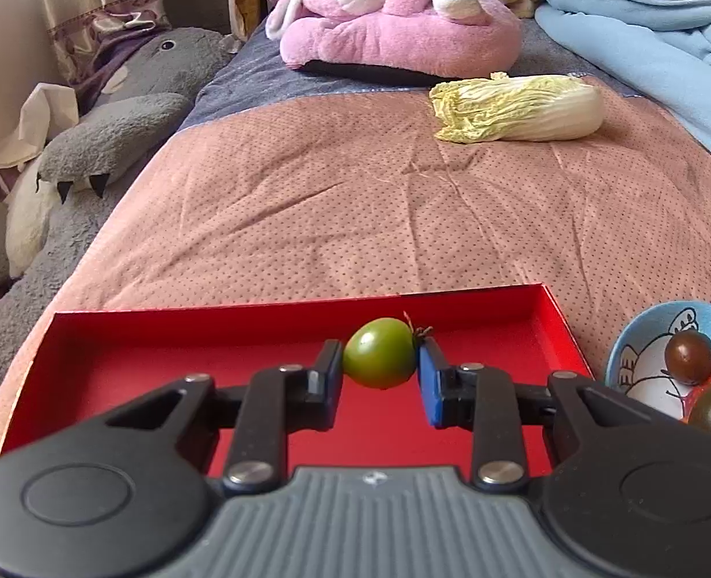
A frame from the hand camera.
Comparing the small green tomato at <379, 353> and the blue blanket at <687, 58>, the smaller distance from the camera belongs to the small green tomato.
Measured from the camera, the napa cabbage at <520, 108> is 417 mm away.
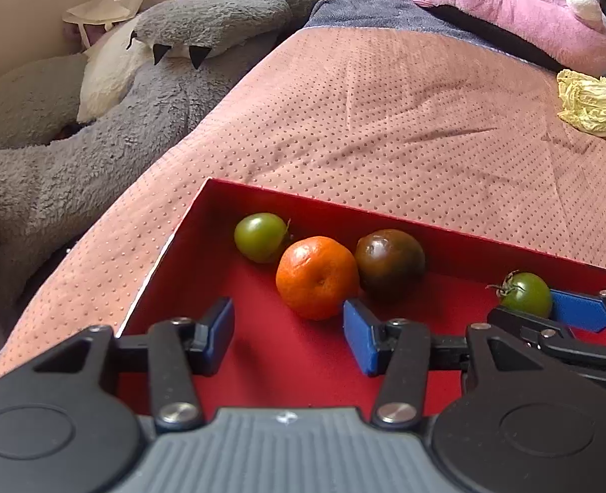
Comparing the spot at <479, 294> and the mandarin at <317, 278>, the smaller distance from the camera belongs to the mandarin at <317, 278>.
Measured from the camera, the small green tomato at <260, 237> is 188 mm away.
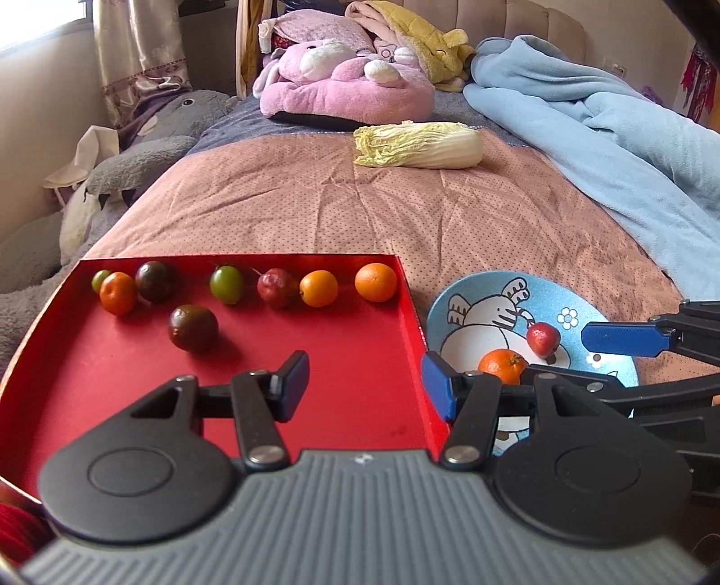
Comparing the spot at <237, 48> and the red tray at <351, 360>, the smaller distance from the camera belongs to the red tray at <351, 360>.
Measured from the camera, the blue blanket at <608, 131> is 507 mm away.
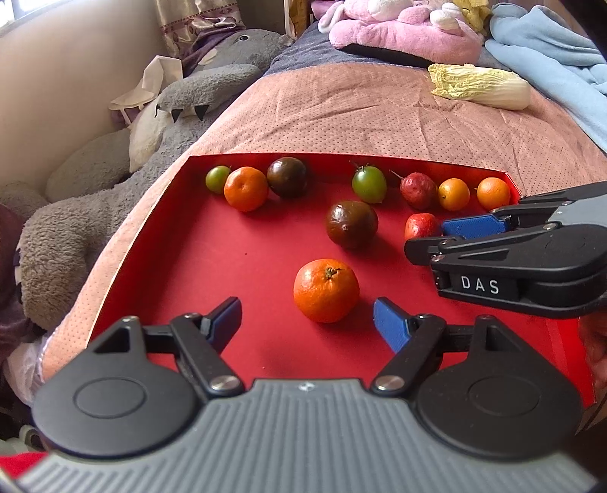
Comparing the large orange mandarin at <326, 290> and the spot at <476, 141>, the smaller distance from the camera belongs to the large orange mandarin at <326, 290>.
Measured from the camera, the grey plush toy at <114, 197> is 608 mm away.
